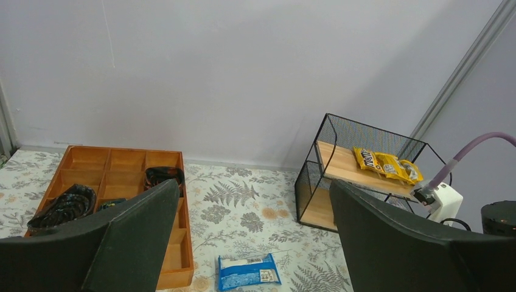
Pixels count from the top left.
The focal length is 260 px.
Is the gripper to the left of the blue candy bag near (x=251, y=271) in the image? Reply YES or NO.
Answer:
NO
How far to go forward till I'm level with the blue candy bag (inches)? Digits only.
Answer:
2.4
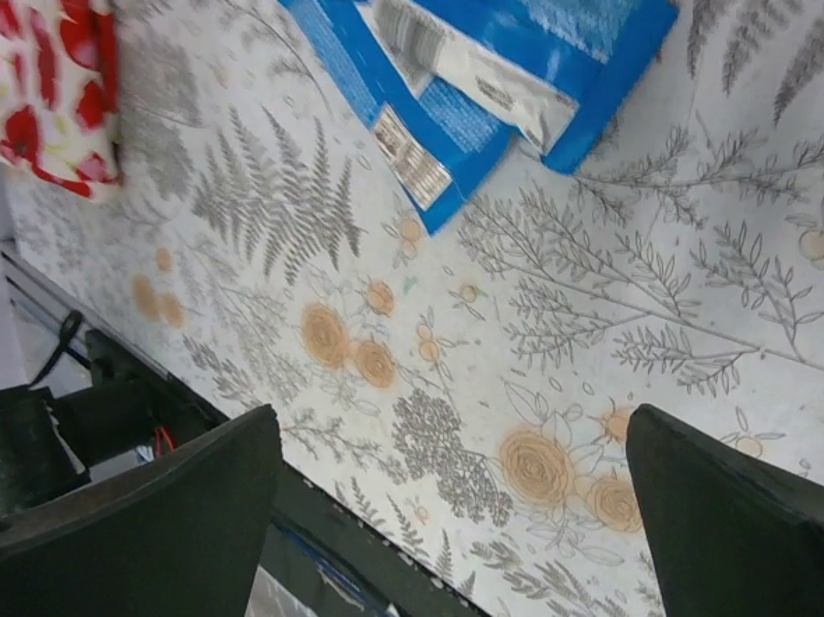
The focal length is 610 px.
How far to go forward till I'm level with the blue candy bag near (x=440, y=138) (inches)? Digits only.
Answer:
5.6
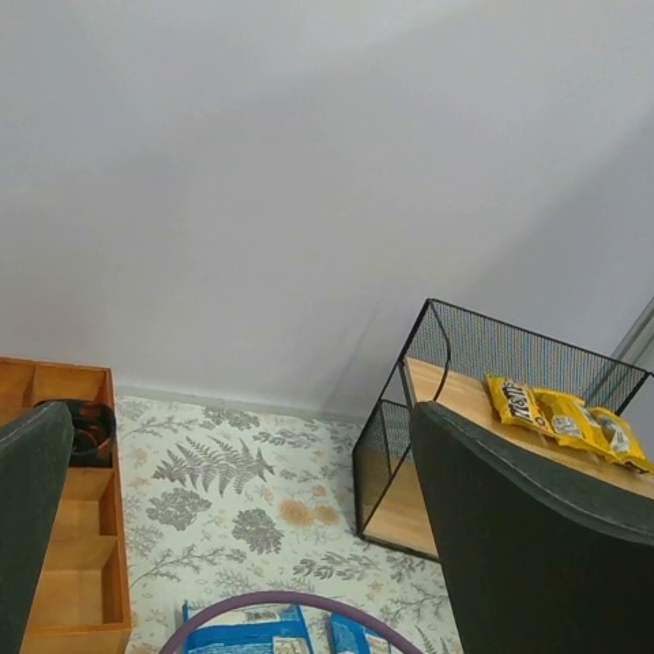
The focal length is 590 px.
How far to go forward till I'm level with the blue candy bag near (x=255, y=630) (inches)? Digits only.
Answer:
1.9
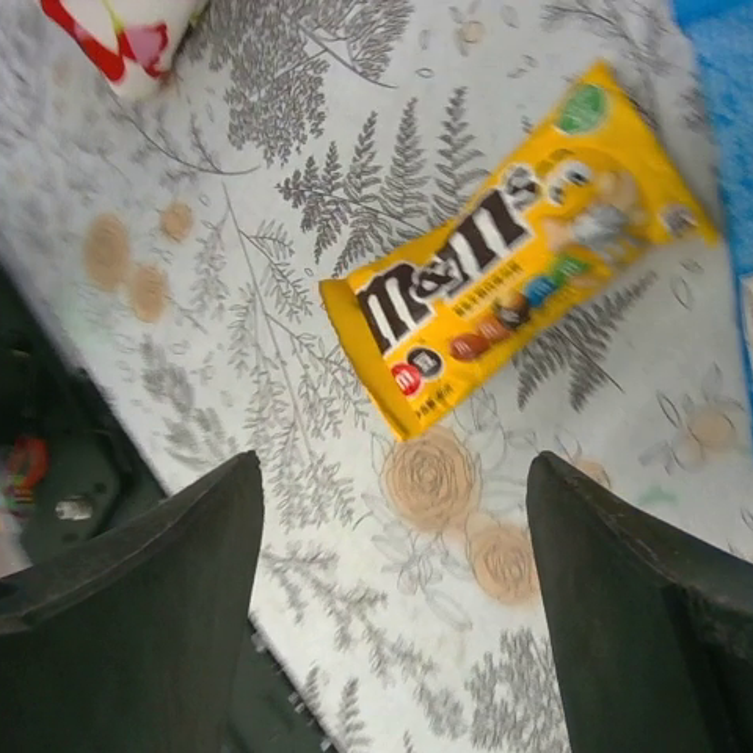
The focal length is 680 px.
How far to go forward till I'm level with the yellow bag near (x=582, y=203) (inches)? Digits only.
Answer:
3.2
